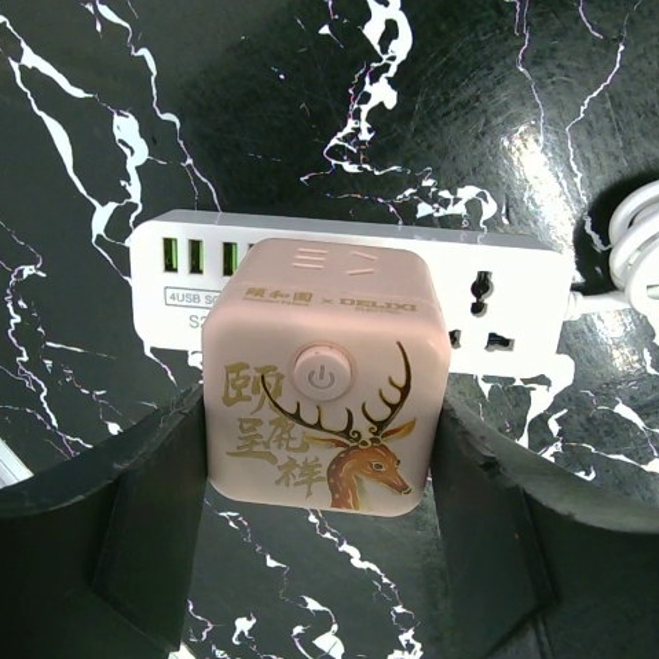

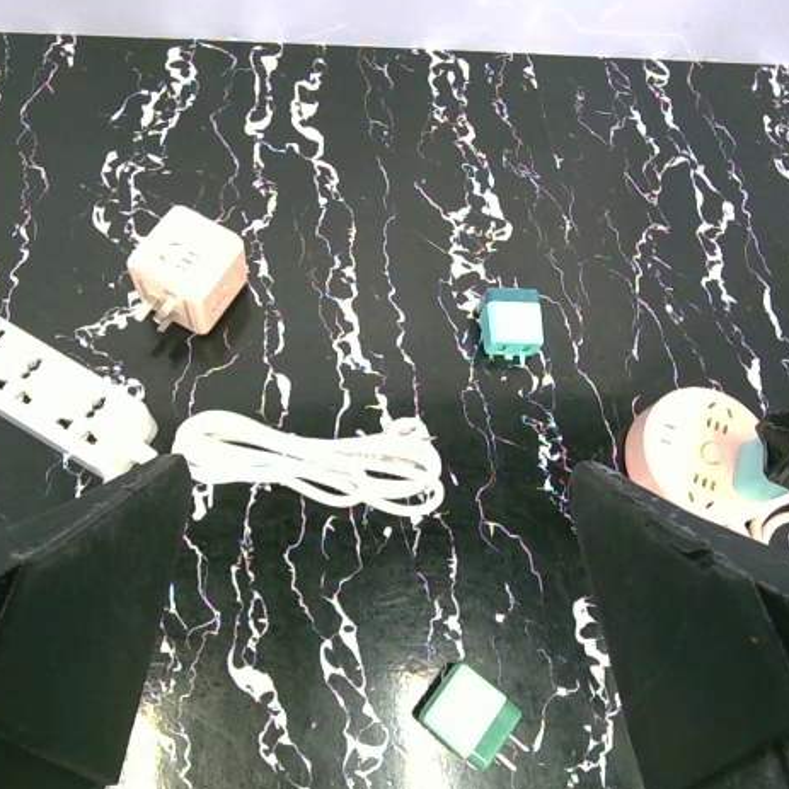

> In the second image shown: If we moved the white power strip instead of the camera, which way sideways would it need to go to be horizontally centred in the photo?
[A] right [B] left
[A] right
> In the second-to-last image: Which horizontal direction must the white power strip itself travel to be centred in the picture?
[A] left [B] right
[A] left
